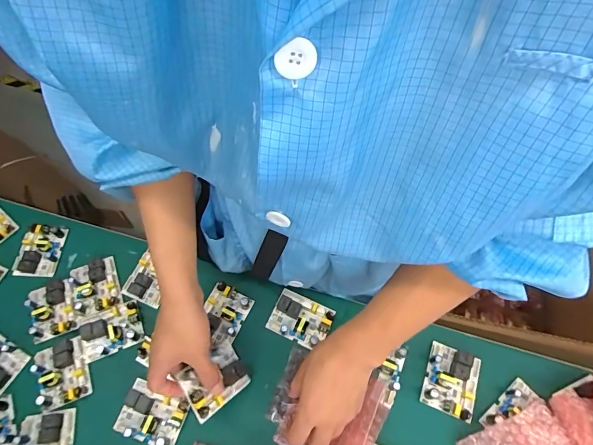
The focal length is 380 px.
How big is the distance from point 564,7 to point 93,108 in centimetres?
23.7

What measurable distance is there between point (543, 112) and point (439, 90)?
0.162 ft

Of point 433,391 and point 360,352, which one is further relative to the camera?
point 433,391

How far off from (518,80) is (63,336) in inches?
22.83

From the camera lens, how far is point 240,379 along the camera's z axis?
46.7cm

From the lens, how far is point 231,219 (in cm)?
43.4

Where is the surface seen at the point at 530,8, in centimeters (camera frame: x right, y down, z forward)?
(9.7, -8.9, 16.4)

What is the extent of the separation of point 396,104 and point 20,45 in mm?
274

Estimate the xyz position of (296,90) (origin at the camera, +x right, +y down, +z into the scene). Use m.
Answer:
(-0.001, -0.066, 0.191)

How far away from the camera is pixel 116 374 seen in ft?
1.629

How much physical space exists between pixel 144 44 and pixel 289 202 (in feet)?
0.441

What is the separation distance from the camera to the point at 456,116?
214 millimetres

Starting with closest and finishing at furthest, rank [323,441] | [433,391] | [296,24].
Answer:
[296,24], [323,441], [433,391]

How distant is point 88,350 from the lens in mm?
504

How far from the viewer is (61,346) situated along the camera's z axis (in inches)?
19.35

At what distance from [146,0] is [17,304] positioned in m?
0.549

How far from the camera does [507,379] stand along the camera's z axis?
0.519 meters

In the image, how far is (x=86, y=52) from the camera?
0.605ft

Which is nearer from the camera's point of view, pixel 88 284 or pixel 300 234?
pixel 300 234

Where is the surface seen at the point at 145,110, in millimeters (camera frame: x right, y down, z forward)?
(-96, -72, 235)

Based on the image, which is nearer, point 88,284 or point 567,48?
point 567,48

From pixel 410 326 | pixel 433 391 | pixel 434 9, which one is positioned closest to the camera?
pixel 434 9

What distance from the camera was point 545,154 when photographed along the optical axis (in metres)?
0.190
